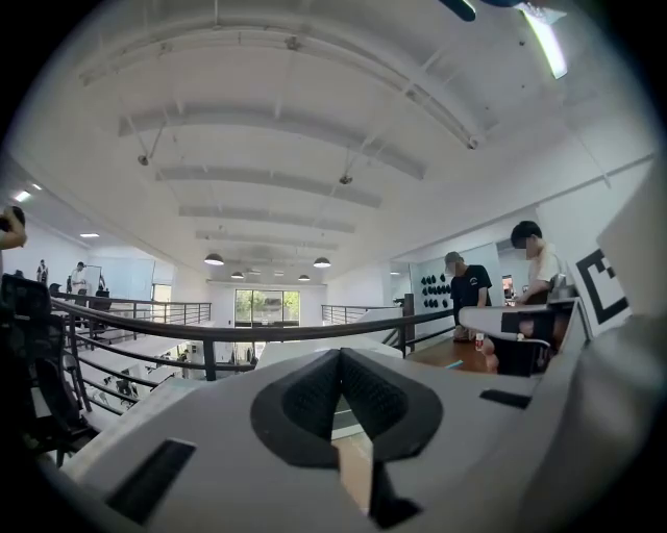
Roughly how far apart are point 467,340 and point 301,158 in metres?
3.613

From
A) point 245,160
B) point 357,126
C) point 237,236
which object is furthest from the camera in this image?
point 237,236

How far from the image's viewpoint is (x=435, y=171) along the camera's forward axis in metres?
2.580

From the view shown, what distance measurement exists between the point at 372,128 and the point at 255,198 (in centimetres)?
308.6

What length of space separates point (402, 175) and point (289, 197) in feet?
8.804

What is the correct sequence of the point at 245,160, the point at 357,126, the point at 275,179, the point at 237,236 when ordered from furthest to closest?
the point at 237,236 > the point at 275,179 > the point at 245,160 > the point at 357,126

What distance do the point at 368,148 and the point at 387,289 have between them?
3534mm

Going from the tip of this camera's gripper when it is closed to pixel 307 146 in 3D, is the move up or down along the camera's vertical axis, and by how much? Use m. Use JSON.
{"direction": "up", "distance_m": 2.144}

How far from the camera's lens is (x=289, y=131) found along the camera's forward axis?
1.790m

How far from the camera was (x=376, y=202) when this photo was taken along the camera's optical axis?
12.920 ft

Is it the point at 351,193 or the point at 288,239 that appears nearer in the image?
the point at 351,193

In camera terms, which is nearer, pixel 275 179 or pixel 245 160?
pixel 245 160

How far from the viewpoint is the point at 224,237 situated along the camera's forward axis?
4.684 meters

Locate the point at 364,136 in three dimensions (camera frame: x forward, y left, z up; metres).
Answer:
(2.067, -0.439, 2.116)

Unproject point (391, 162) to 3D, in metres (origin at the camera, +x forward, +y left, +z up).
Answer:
(2.444, -0.984, 1.912)

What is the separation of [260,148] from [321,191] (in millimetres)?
1591

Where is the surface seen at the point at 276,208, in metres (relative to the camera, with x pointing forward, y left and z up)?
(4.059, 1.670, 1.666)

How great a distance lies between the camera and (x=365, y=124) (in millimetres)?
1837

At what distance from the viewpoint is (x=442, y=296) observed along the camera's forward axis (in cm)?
405.8

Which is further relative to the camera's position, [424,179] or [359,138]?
[424,179]

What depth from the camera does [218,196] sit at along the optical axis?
3217 mm

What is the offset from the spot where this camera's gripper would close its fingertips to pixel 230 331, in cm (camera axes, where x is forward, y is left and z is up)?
(65.0, 61.0, -30.7)

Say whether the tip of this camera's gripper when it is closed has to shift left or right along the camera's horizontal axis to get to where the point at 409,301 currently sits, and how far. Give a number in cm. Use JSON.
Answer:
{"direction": "right", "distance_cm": 155.3}

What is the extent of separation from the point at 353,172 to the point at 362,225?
7.494 ft

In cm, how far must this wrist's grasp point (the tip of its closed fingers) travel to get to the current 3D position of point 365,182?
371.7

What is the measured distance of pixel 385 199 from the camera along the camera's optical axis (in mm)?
3790

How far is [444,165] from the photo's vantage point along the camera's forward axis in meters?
2.383
